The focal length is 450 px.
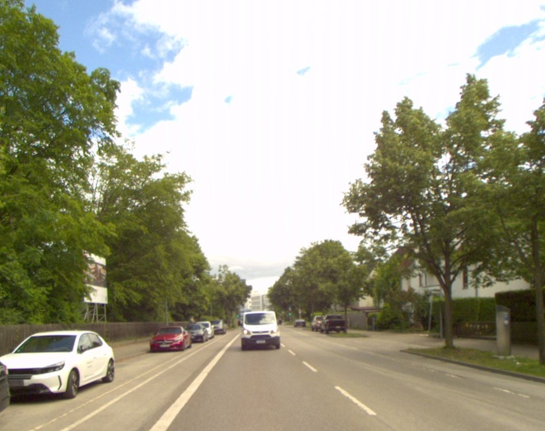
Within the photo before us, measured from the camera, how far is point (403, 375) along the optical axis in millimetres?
11877

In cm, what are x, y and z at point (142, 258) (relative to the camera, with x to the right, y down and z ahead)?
(-948, 311, 3260)

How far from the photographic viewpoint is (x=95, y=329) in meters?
22.7

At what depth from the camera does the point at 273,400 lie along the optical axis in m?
8.55

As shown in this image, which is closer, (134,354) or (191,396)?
(191,396)

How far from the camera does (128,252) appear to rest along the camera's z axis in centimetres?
3376

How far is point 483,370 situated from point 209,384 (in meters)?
7.69

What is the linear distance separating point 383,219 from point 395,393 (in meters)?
10.7

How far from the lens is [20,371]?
8.27m

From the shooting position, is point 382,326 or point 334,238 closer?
point 382,326

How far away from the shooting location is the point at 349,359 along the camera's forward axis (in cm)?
1644

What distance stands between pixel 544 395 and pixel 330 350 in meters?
12.9

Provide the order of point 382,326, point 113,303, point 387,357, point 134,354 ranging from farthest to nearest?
point 382,326
point 113,303
point 134,354
point 387,357

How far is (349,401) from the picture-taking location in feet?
27.4

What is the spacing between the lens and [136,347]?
26.8 m

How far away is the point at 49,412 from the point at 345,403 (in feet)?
19.0

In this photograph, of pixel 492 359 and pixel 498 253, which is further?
pixel 498 253

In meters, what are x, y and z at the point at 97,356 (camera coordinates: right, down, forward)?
(-4.36, 3.43, 10.55)

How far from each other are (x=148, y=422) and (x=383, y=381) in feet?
20.5

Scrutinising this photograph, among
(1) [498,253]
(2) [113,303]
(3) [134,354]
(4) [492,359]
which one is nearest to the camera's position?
(4) [492,359]

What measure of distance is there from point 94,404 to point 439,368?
10.00m

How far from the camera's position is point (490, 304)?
1070 inches

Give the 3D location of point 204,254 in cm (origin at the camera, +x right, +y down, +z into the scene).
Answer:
(-921, 526, 6055)
